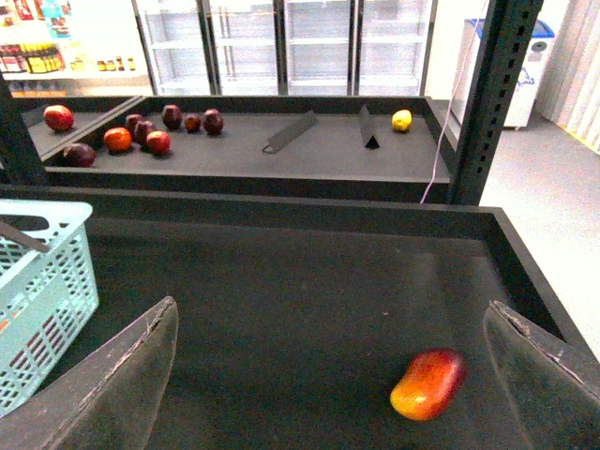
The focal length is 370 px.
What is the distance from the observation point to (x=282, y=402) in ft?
1.624

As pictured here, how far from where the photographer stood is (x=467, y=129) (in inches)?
28.66

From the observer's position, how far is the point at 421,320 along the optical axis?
609mm

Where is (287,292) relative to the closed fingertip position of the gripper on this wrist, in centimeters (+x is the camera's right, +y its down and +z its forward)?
(-3.1, 9.1, 56.9)

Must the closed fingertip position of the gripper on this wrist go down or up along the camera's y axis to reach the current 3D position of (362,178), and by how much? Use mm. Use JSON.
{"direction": "up", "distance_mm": 142}

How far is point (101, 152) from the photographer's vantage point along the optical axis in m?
1.235

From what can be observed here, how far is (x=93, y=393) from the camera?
6.6 centimetres

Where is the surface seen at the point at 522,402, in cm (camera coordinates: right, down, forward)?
(5.2, 4.0, 8.6)

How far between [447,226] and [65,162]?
3.529 feet

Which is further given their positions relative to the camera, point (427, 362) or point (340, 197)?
point (340, 197)

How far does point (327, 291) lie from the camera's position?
0.672 m

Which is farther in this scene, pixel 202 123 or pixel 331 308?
pixel 202 123

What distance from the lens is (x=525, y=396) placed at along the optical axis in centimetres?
8.4

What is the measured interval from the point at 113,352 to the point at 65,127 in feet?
5.446

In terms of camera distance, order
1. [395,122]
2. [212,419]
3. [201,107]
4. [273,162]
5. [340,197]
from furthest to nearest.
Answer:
[201,107]
[395,122]
[273,162]
[340,197]
[212,419]

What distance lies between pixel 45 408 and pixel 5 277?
471mm

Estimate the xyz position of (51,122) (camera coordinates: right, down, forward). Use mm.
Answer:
(-950, -409, 1410)

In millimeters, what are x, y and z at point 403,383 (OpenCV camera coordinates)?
(131, 195, 469)

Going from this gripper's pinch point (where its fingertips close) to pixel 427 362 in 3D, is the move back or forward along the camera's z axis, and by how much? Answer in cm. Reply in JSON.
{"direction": "forward", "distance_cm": 37.9}

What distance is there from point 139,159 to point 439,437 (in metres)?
1.100

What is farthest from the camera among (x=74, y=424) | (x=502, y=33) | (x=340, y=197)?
(x=340, y=197)

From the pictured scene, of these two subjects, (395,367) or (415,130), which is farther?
(415,130)

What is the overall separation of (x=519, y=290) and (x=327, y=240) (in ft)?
1.199

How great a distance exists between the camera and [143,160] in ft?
3.826

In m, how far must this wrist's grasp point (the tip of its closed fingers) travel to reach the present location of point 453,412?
0.467

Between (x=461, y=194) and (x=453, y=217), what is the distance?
0.181 feet

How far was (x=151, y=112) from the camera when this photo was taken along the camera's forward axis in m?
1.564
